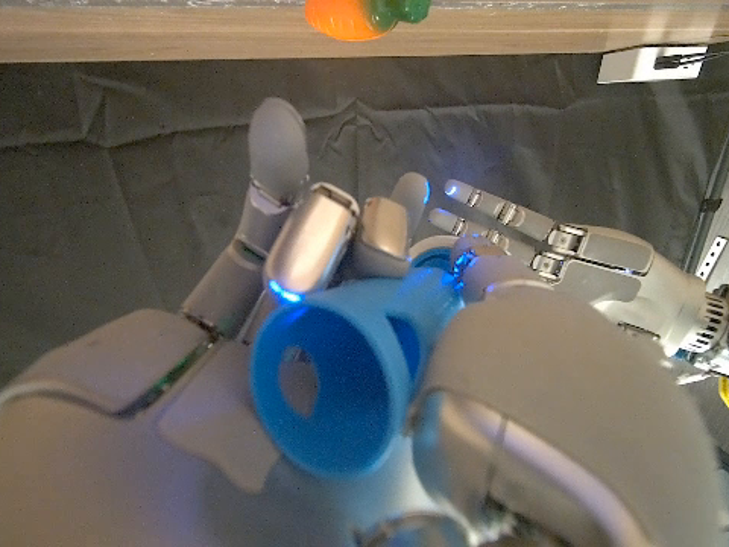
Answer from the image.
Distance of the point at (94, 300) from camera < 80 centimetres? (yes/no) Yes
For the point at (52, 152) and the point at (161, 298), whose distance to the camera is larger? point at (161, 298)
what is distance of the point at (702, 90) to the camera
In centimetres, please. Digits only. 81.0
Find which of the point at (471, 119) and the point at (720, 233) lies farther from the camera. point at (720, 233)
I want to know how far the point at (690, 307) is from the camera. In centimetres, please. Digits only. 29.4
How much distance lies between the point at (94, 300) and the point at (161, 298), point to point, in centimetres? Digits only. 10.1
